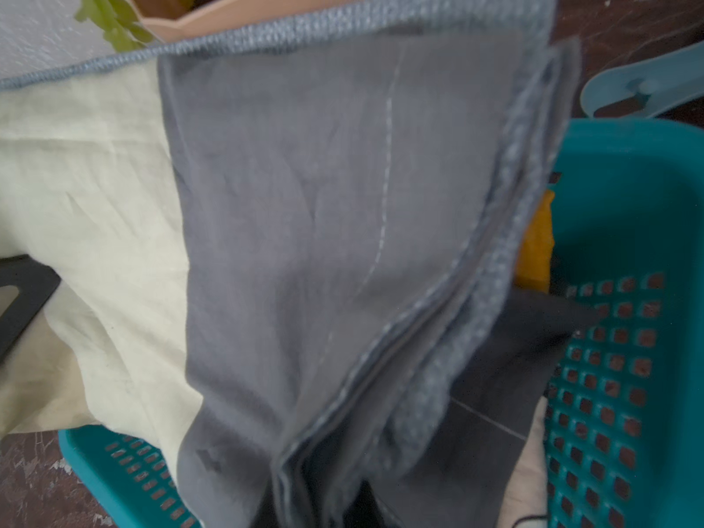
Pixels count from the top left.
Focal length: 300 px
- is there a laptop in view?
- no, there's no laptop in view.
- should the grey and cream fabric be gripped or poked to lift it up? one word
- gripped
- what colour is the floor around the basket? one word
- brown
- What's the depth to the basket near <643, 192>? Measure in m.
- 0.143 metres from the camera.
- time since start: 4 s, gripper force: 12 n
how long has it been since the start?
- 4 seconds
